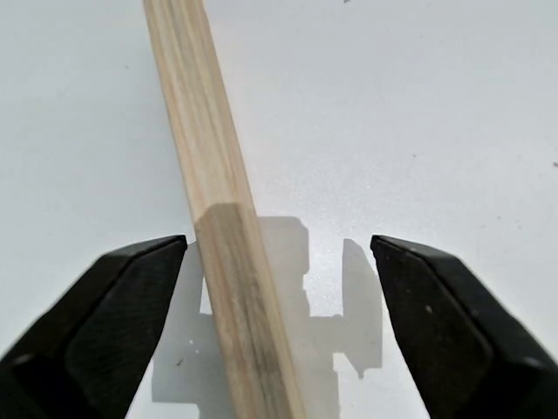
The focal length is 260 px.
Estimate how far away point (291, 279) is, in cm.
11.9
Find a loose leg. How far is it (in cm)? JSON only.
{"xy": [210, 174], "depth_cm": 9.8}
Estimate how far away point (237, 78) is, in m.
0.13
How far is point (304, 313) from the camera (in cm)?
11.6
